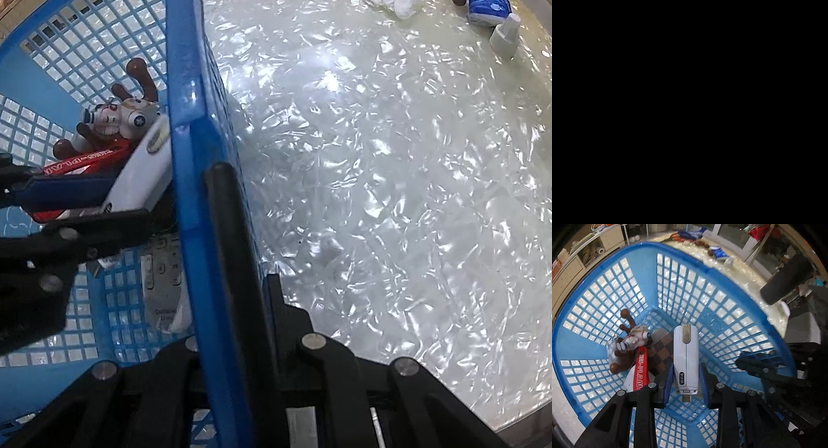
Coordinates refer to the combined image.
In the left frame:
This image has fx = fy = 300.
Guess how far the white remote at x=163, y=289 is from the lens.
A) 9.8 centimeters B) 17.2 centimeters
B)
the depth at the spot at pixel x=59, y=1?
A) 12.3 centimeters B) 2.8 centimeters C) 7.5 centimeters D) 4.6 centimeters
A)
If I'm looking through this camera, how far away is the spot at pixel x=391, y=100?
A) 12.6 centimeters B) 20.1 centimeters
B)
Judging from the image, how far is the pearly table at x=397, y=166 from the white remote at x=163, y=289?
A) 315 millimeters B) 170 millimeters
B)
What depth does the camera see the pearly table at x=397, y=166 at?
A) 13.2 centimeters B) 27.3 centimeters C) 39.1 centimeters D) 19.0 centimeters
D)
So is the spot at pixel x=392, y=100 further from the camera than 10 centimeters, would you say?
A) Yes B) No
A)
